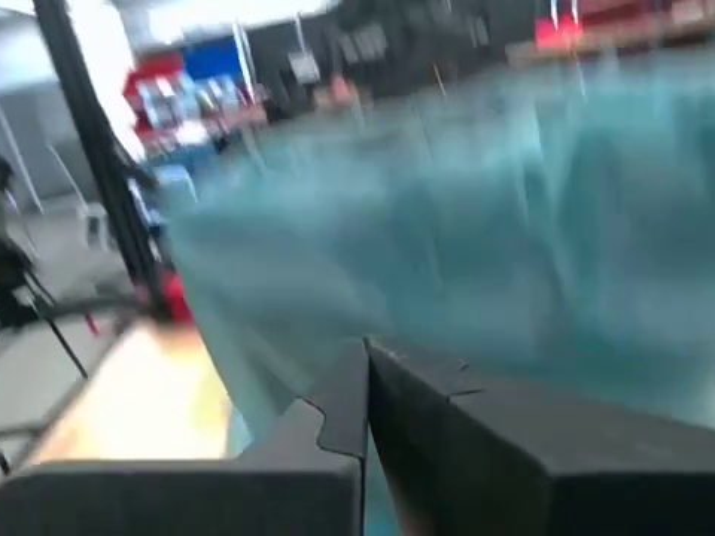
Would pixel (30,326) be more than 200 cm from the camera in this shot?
no

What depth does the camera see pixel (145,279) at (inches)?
28.8 in, roughly.

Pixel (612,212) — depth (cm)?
Maybe 14.8 cm.

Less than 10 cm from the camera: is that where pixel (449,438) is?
yes

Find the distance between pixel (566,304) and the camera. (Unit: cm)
14.6 cm, roughly.

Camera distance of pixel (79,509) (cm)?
Depth: 3.5 cm.

